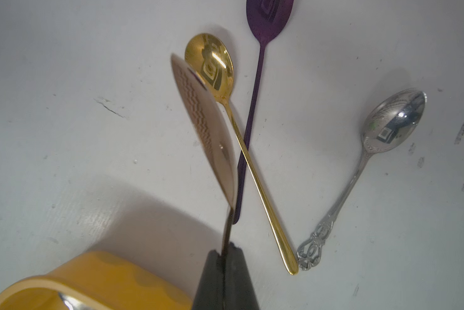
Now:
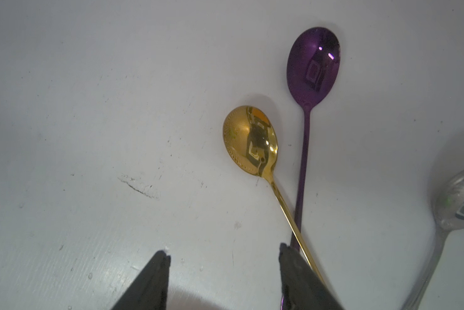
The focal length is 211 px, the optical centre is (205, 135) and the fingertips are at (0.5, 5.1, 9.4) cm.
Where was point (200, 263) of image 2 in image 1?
[163, 173]
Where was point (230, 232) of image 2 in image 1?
[189, 149]
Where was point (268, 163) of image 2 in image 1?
[222, 84]
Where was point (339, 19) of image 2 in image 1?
out of view
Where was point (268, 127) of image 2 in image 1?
[222, 50]
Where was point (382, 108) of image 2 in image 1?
[330, 45]
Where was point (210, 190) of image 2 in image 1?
[174, 112]
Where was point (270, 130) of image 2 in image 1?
[225, 54]
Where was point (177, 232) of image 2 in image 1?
[144, 147]
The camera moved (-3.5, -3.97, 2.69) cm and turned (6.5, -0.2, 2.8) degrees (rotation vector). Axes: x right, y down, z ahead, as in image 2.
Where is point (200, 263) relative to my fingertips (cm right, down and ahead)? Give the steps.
In image 1: (163, 173)
Lens distortion: small, but non-square pixels can throw off triangulation
Depth ≈ 17.7 cm
Right of the camera ≈ -0.5 cm
Down from the camera ≈ 10.0 cm
Offset = (right, down, depth) - fingertips = (-0.5, 10.0, 17.7) - (0.5, 5.1, 9.4) = (-1.0, 4.9, 8.3) cm
Would closing now pinch that exact spot? no
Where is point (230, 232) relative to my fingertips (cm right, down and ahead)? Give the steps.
In image 1: (189, 149)
Lens distortion: small, but non-square pixels can throw off triangulation
Depth ≈ 17.8 cm
Right of the camera ≈ 2.1 cm
Down from the camera ≈ 7.6 cm
Offset = (right, down, depth) - fingertips = (2.1, 7.6, 17.8) - (0.5, 5.1, 9.4) = (1.6, 2.5, 8.4) cm
Would closing now pinch that exact spot? no
